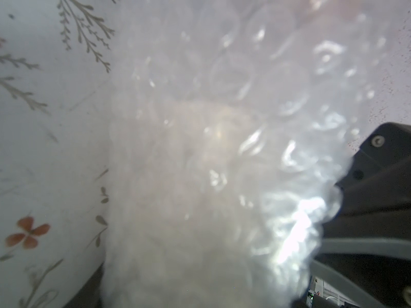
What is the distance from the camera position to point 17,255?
60 mm

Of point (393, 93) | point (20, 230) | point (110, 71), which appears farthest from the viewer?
point (393, 93)

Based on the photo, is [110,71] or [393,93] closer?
[110,71]

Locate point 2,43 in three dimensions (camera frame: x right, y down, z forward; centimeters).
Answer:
(-7.3, -3.8, 5.5)

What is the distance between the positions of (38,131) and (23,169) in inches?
0.59

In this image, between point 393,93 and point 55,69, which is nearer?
point 55,69

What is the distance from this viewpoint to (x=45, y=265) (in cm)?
6.9

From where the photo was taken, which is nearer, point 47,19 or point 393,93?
point 47,19

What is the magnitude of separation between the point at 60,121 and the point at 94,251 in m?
0.06

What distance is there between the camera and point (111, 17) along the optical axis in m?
0.08

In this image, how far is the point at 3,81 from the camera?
56 mm

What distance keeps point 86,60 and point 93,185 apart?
0.06 m

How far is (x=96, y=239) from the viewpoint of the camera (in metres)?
0.09

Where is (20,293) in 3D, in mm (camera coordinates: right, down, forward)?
(-73, 52, 61)

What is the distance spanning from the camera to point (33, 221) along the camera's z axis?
0.07 meters

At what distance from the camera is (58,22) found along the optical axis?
2.61 inches

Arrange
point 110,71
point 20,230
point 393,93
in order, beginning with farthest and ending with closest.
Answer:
point 393,93 → point 110,71 → point 20,230

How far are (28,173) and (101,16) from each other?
7.5 centimetres

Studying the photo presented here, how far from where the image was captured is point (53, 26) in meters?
0.07

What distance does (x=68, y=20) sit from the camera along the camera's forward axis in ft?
0.23

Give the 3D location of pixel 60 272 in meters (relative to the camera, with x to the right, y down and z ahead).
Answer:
(-0.067, 0.051, 0.074)

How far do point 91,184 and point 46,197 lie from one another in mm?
19
